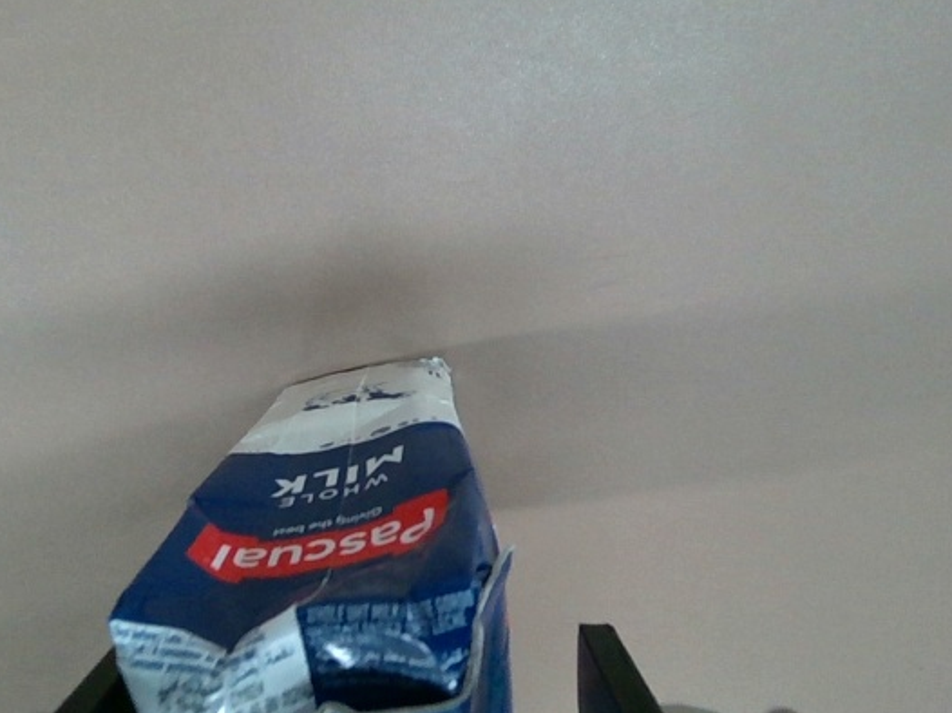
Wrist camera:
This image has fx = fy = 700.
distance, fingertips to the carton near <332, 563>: 0.041 m
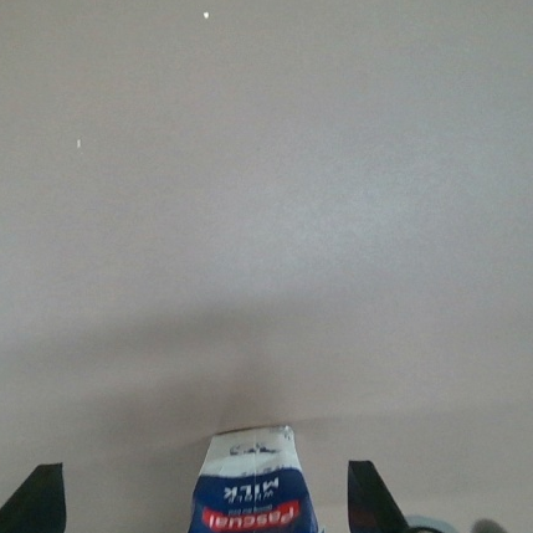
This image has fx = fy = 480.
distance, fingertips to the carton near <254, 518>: 0.122 m
